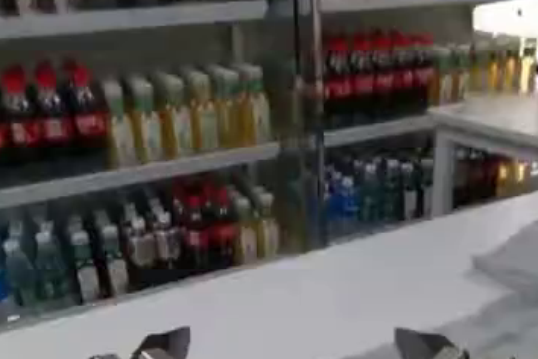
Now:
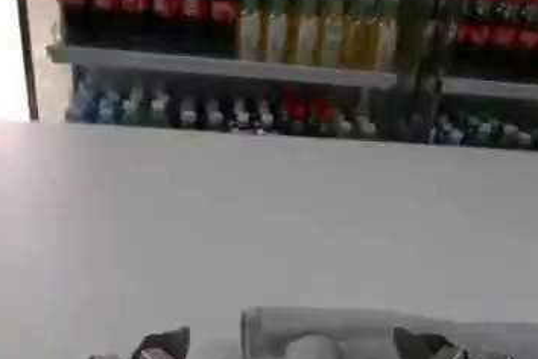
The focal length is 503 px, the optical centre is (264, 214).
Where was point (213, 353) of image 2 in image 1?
out of view
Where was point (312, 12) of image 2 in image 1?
[181, 105]
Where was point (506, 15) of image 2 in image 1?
[361, 65]
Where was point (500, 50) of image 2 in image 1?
[365, 97]
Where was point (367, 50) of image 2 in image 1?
[244, 127]
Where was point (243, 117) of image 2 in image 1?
[139, 224]
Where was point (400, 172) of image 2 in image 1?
[337, 290]
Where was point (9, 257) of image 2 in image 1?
out of view
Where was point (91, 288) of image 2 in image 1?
out of view
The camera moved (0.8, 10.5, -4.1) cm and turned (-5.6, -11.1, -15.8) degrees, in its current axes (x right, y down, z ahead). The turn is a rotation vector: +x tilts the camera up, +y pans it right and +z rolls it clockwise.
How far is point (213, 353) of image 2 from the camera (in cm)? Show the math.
Match in image 1: out of view, so can't triangulate
Depth ≈ 27.4 cm
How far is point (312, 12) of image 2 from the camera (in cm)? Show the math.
Match in image 1: (181, 105)
Lens distortion: small
With the camera's turn undone = (181, 105) rotated by (5.6, 11.1, 15.8) degrees = (317, 48)
Disparity in y = 48 - 12 = 36 px
Pixels from centre = 48 - 214 = -166 px
Depth = (focal length × move down - pixels from centre × move ahead) / disparity = (503 × 10.5 - (-166) × (-4.1)) / 36 = (5281.5 - 680.6) / 36 = 4600.9 / 36 = 127.8 cm
